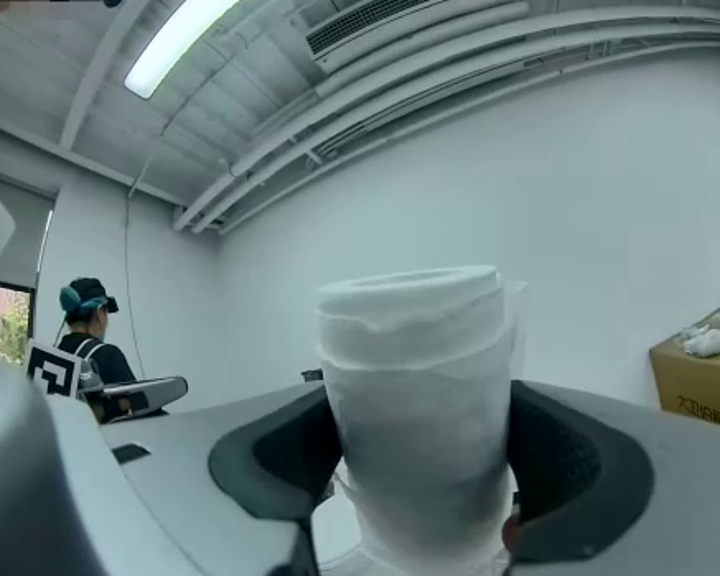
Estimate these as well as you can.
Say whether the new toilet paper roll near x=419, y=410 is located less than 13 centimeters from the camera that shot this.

Yes.

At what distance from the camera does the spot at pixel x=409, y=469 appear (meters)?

0.085 meters.

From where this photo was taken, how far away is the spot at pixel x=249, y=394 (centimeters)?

226.6 centimeters.

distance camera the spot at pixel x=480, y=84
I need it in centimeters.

130.7 centimeters.

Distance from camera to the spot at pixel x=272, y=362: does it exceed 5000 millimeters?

No.

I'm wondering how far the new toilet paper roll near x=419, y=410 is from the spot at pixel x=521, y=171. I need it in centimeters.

163.2 centimeters.

